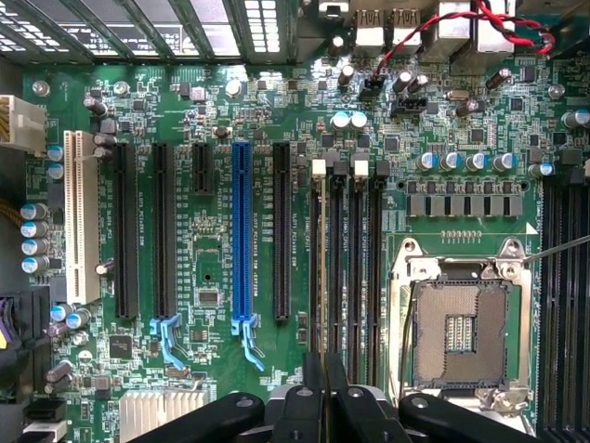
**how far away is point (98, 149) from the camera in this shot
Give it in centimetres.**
18.3 centimetres

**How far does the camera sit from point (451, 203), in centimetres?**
19.2 centimetres

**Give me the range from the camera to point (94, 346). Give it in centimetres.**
19.5 centimetres

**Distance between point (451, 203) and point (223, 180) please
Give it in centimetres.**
12.1 centimetres

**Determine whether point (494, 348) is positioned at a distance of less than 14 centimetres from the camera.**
no

